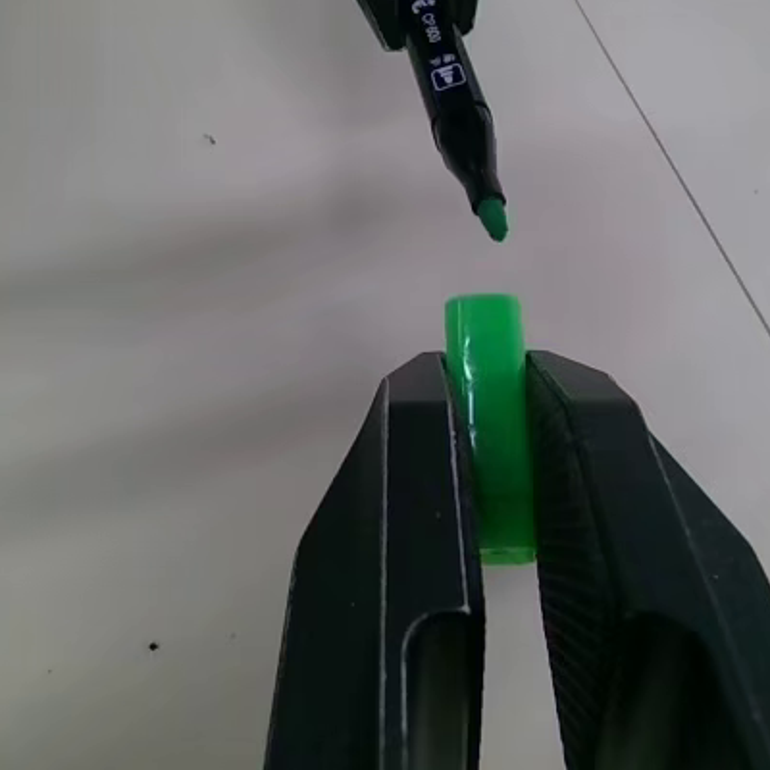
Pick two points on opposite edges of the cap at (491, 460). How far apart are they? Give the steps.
Physical size: about 3.3 cm
Edge pixels: (481, 295), (498, 564)
Apparent size = sqrt((498 - 481)^2 + (564 - 295)^2) = 270 px
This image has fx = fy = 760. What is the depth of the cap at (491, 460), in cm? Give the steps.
Distance = focal length * physical size / apparent size = 760 * 3.3 / 270 = 9.3 cm
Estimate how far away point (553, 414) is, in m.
0.08
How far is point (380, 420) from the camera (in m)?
0.08
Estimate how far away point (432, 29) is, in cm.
14.2
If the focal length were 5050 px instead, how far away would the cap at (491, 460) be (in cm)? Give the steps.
Distance = focal length * physical size / apparent size = 5050 * 3.3 / 270 = 61.7 cm
